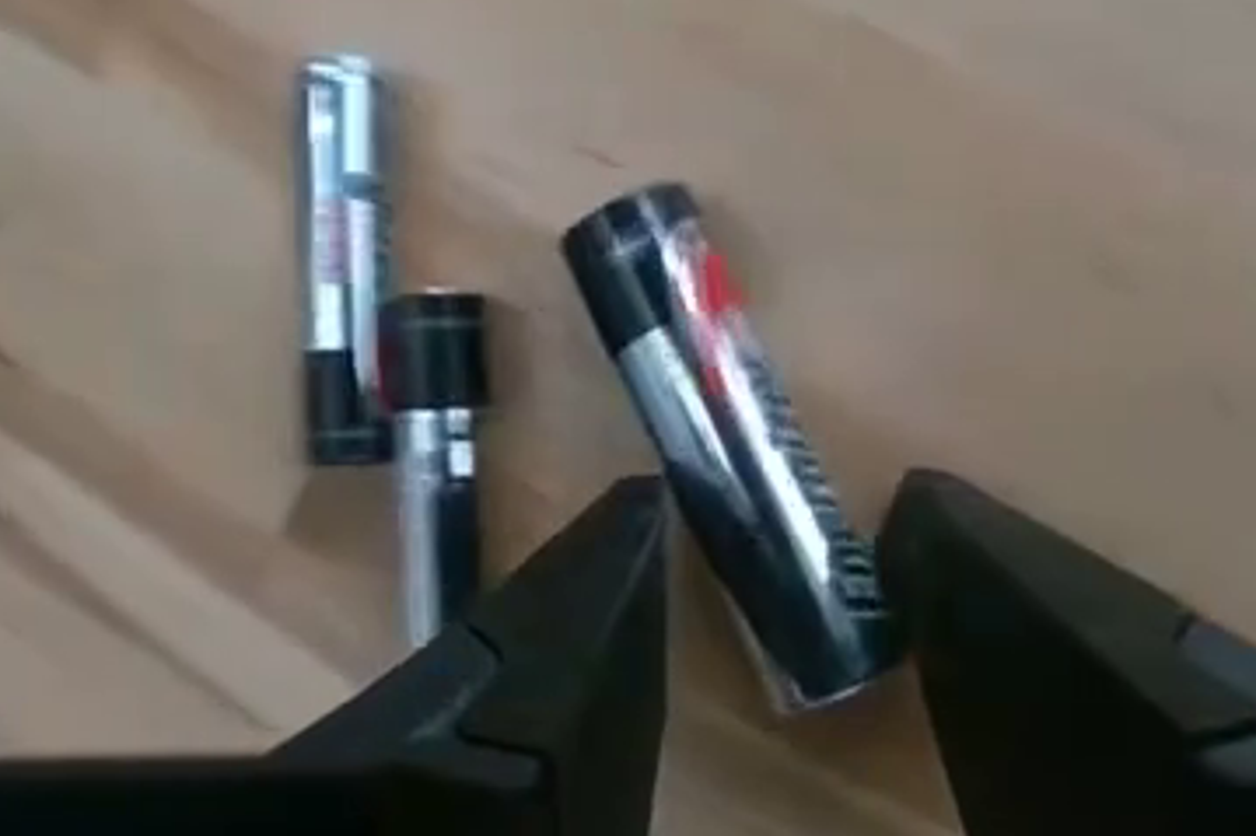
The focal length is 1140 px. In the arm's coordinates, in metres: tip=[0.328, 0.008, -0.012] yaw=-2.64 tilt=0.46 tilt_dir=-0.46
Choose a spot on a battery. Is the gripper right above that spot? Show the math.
Battery: at (732, 445)
Where the gripper would land: (810, 520)
Error right in the picture ≈ -0.006 m
Error up in the picture ≈ 0.007 m
Picture right, in the arm's axes = (cos(yaw), sin(yaw)) = (cos(-2.64), sin(-2.64)) = (-0.877, -0.481)
Picture up, in the arm's axes = (-sin(yaw), cos(yaw)) = (0.481, -0.877)
Move = error right × picture right + error up × picture up = -0.006 × (-0.877, -0.481) + 0.007 × (0.481, -0.877) = (0.009, -0.003) m
Goal = tip + move = (0.328, 0.008) + (0.009, -0.003) = (0.337, 0.005) m
Length of the move = √(0.009² + (-0.003)²) = 0.009 m
Lined up (within 0.02 m)? 0.009 < 0.02, so yes
